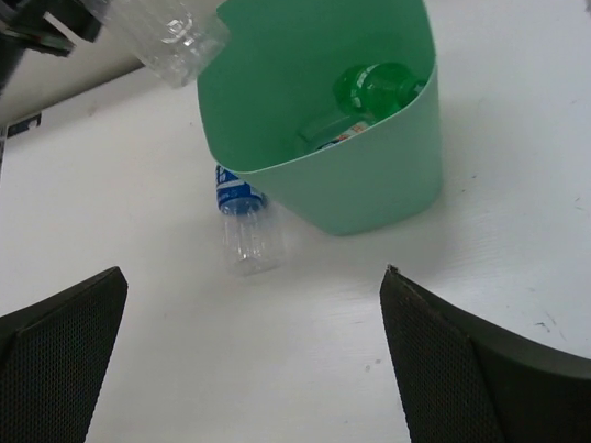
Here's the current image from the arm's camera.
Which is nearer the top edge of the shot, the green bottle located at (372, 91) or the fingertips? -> The green bottle located at (372, 91) is closer to the top edge than the fingertips.
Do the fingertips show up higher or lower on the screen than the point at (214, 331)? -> The fingertips are higher in the image.
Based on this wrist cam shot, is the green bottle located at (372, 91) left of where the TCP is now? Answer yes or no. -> no
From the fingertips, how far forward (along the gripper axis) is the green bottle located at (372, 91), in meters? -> Still 0.328 meters.
